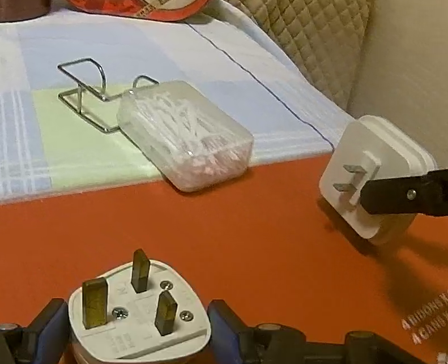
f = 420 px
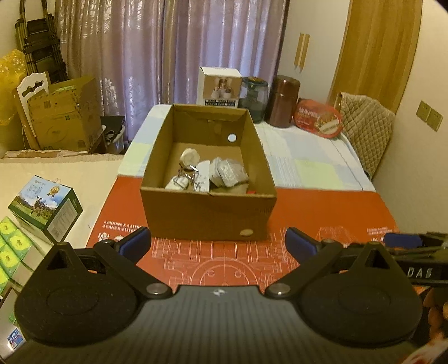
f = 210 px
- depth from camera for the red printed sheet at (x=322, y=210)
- 48.3 centimetres.
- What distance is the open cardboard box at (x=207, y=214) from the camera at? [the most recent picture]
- 33.7 centimetres.
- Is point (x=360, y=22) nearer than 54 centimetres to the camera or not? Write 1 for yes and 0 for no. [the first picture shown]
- 0
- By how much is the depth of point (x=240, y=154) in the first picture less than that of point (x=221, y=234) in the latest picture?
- 10.3 centimetres.
